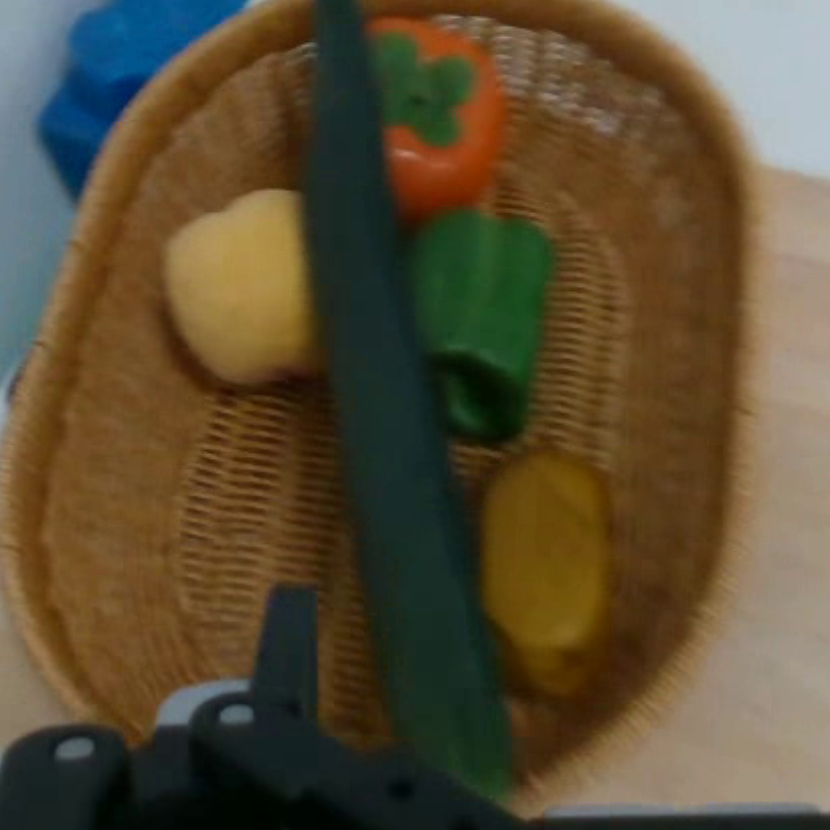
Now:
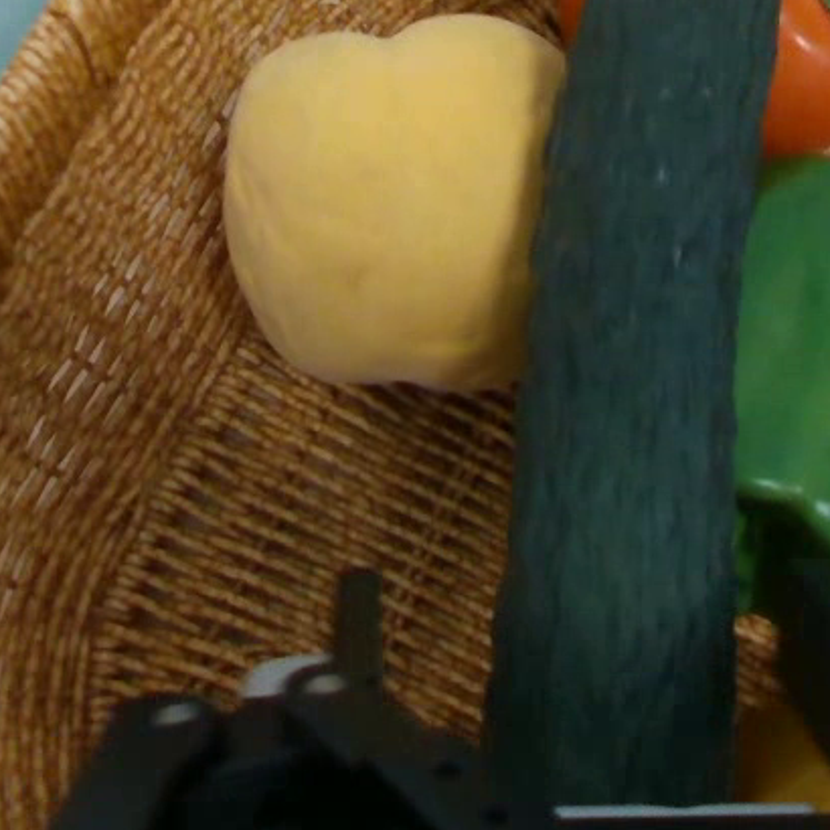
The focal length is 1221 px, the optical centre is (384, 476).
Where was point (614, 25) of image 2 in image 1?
[316, 174]
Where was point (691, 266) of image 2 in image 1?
[373, 257]
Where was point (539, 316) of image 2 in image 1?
[319, 299]
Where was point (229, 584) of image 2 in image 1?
[235, 509]
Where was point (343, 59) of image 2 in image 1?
[207, 227]
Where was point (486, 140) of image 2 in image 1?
[280, 240]
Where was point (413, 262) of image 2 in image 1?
[264, 302]
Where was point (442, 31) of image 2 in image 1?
[249, 202]
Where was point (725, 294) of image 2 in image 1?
[392, 264]
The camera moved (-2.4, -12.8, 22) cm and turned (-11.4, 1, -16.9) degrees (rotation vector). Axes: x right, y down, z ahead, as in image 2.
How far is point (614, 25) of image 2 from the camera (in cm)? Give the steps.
Same point in image 1: (316, 174)
Lens distortion: small
Corrected for the turn = (316, 174) rotated by (11.4, -1, 16.9) degrees = (424, -108)
Disparity in x = 424 - 614 = -190 px
Pixels from centre = 424 - 384 = 40 px
Depth = (focal length × move right - pixels from centre × move ahead) / disparity = (1221 × (-2.4) - 40 × 22) / (-190) = (-2930.4 - 880) / (-190) = -3810.4 / (-190) = 20.1 cm
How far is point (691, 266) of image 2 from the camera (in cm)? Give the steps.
Same point in image 1: (373, 257)
Lens distortion: small
Corrected for the turn = (373, 257) rotated by (11.4, -1, 16.9) degrees = (456, 1)
Disparity in y = 1 - 266 = -265 px
Pixels from centre = 1 - 476 = -475 px
Depth = (focal length × move down - pixels from centre × move ahead) / disparity = (1221 × (-12.8) - (-475) × 22) / (-265) = (-15628.8 - (-10450)) / (-265) = -5178.8 / (-265) = 19.5 cm
